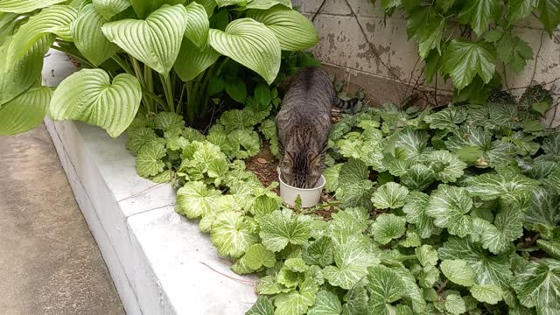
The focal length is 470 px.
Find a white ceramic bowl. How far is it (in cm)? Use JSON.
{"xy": [303, 192], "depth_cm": 114.0}
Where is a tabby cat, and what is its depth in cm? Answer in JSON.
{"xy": [306, 126], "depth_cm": 132.3}
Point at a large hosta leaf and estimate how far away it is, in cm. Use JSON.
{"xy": [98, 100], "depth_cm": 111.5}
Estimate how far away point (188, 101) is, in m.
1.46
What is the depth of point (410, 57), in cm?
152.6
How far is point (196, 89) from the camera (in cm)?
146.2
